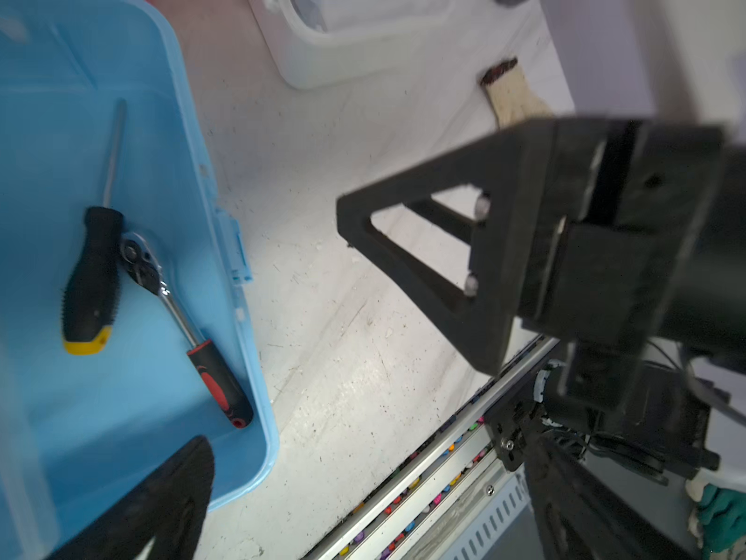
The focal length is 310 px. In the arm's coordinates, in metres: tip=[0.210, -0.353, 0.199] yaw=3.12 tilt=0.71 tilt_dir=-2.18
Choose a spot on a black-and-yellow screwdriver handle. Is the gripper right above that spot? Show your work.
Black-and-yellow screwdriver handle: pixel (93, 284)
Going straight down, the gripper lands at: (281, 362)
Offset right in the image ≈ -0.122 m
Offset up in the image ≈ 0.056 m
Image right, in the arm's axes = (cos(yaw), sin(yaw)) = (cos(3.12), sin(3.12)) = (-1.000, 0.022)
Image up, in the arm's axes = (-sin(yaw), cos(yaw)) = (-0.022, -1.000)
Move = offset right × image right + offset up × image up = -0.122 × (-1.000, 0.022) + 0.056 × (-0.022, -1.000) = (0.121, -0.059) m
Goal = tip + move = (0.210, -0.353) + (0.121, -0.059) = (0.331, -0.412) m
Length of the move = √(0.121² + (-0.059)²) = 0.135 m
Lined up (within 0.02 m)? 0.135 ≥ 0.02, so no
